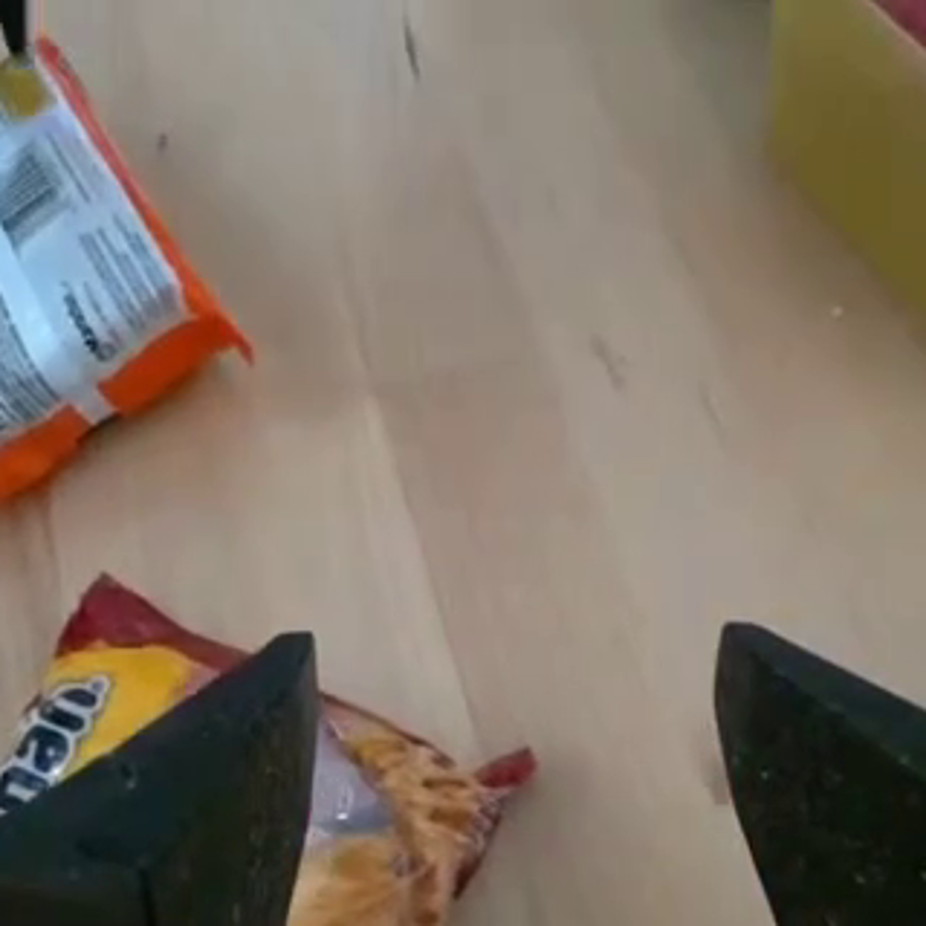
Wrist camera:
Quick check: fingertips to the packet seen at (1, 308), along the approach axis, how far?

5.9 inches

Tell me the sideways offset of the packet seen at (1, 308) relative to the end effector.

left: 4.8 inches

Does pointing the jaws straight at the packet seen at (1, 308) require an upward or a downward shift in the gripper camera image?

up

